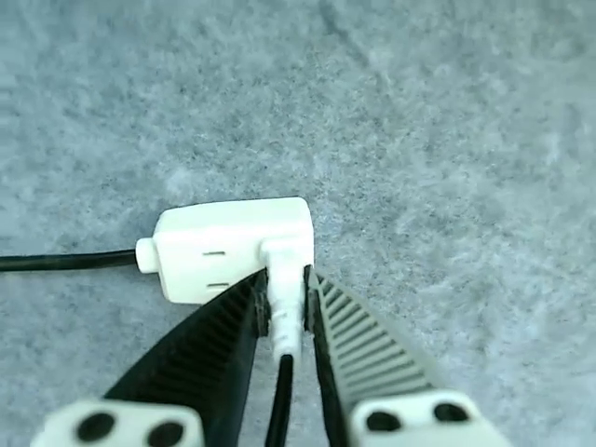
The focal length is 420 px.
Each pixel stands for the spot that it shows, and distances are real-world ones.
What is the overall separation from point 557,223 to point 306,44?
99 millimetres

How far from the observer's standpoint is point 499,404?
169 millimetres

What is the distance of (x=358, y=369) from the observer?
3.46 inches

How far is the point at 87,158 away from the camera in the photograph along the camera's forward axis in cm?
12.5

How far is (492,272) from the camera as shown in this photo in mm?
145

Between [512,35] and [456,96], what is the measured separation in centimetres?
2.1

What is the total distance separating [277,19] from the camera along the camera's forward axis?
0.112 metres

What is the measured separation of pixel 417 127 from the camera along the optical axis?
0.124m

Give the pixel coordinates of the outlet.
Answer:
(219, 246)

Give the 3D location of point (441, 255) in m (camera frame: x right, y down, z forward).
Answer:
(0.048, 0.010, 0.142)

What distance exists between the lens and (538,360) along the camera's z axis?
16.1cm

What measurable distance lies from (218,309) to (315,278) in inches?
1.16

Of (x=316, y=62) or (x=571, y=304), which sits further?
(x=571, y=304)

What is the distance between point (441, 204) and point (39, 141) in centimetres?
12.3

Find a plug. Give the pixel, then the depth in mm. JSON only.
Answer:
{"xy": [286, 321], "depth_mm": 120}

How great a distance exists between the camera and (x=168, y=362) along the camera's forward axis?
9.0 cm

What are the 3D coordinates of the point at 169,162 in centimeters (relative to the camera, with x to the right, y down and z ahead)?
(-3.9, -1.9, 12.6)

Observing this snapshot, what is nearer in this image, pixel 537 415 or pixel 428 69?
pixel 428 69

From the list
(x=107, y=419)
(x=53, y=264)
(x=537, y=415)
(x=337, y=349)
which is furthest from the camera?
(x=537, y=415)
